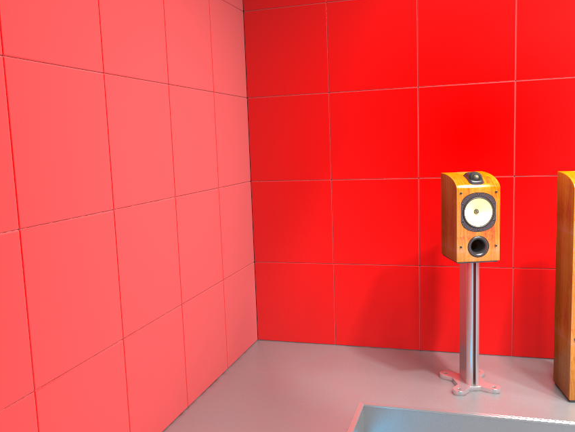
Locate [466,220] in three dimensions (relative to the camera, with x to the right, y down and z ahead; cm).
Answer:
(83, 2, 278)

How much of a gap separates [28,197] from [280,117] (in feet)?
6.49

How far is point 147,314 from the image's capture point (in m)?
2.47

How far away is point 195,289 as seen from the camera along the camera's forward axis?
9.55ft

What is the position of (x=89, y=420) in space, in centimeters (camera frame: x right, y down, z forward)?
(-69, 71, 209)

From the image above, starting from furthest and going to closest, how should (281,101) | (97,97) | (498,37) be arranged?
1. (281,101)
2. (498,37)
3. (97,97)

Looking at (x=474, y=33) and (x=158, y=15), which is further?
(x=474, y=33)

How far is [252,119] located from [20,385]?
7.27ft

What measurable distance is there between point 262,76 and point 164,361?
1.78m

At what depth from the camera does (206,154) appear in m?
3.03

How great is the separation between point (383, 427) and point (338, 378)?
40 centimetres

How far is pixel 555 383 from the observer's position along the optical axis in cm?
296

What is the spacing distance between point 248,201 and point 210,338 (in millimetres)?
910

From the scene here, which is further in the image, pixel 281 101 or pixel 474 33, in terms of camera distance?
pixel 281 101

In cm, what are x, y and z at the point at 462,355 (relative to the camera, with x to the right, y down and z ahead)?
(87, 69, 299)

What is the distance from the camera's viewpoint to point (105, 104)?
86.4 inches

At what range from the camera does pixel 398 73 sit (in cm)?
334

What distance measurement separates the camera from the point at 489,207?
2.79 m

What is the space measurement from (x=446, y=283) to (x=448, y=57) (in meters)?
1.24

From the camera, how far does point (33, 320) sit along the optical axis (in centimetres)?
182

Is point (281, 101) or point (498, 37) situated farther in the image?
point (281, 101)

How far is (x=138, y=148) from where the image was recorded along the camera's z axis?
241cm

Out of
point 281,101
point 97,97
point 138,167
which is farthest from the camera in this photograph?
point 281,101
